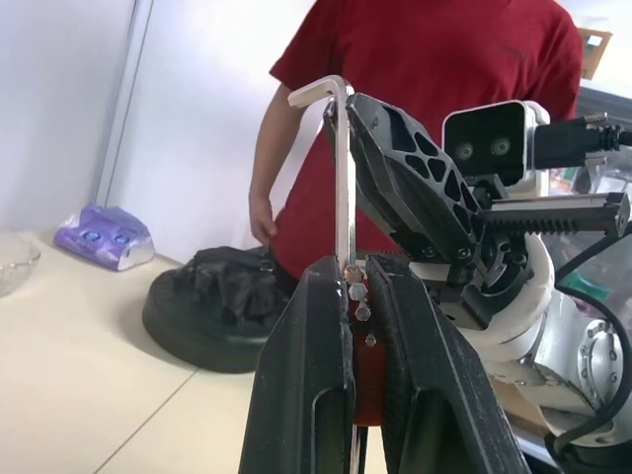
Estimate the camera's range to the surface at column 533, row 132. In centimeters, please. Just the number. 17.8
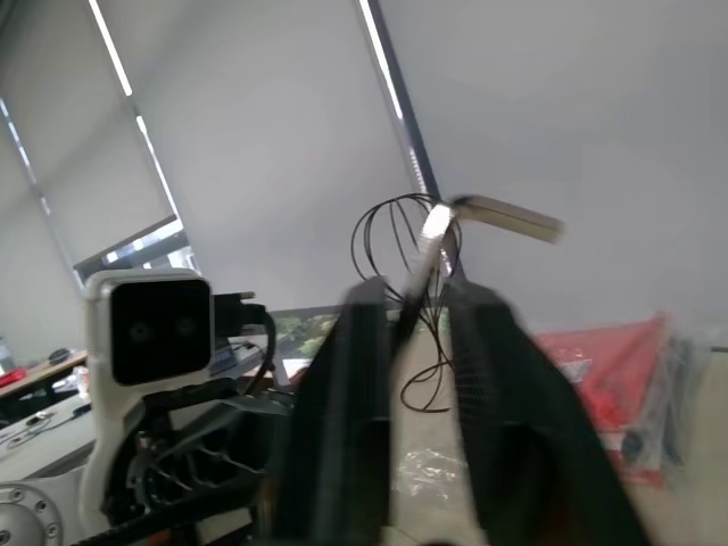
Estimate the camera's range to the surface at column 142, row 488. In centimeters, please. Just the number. 14.6
